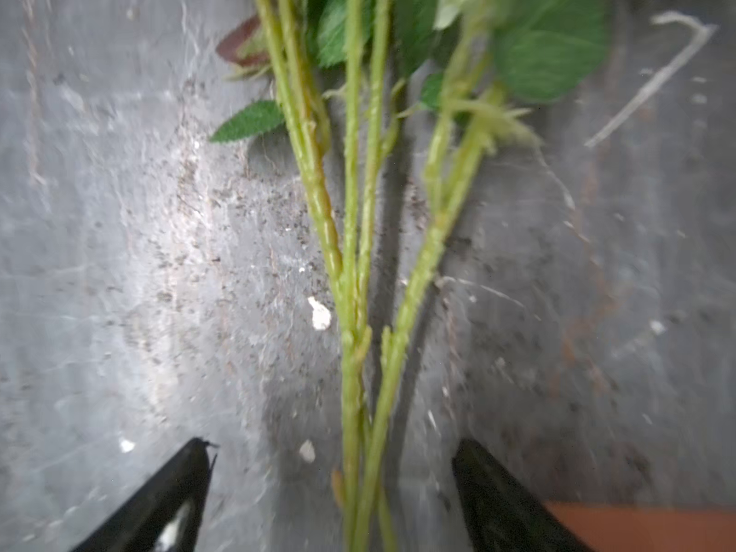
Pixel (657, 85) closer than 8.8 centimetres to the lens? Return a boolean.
false

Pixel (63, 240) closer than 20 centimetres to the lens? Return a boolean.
true

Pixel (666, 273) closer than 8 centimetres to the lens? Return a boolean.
false

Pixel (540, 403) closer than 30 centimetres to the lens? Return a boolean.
true

